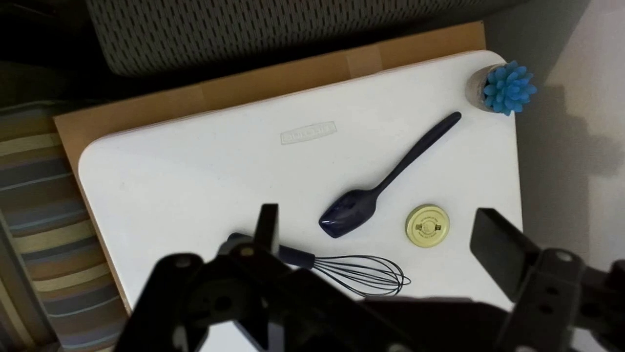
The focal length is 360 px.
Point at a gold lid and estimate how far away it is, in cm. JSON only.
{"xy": [428, 219], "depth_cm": 53.3}
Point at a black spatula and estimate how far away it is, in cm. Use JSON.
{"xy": [350, 211], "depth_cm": 50.2}
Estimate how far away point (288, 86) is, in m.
0.508
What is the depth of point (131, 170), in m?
0.462
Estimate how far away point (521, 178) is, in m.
0.848
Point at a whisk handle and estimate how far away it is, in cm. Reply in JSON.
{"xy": [291, 255], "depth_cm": 50.8}
